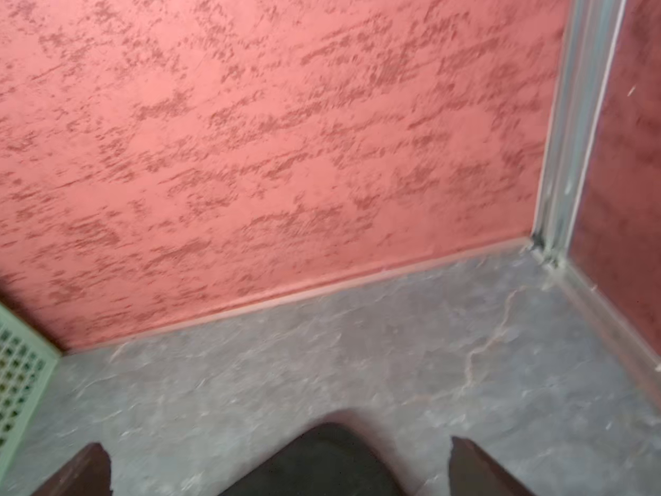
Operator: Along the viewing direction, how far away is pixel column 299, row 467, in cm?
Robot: Approximately 37.2 centimeters.
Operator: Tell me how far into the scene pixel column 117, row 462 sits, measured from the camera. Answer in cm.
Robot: The depth is 43.1 centimeters.
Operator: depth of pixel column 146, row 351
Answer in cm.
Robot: Roughly 55.9 centimeters.
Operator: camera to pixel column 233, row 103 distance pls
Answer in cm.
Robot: The camera is 41.4 centimeters from pixel column 233, row 103.
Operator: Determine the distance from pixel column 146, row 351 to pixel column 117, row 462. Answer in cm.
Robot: Around 16.8 centimeters.
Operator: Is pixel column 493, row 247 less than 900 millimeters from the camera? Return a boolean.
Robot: True
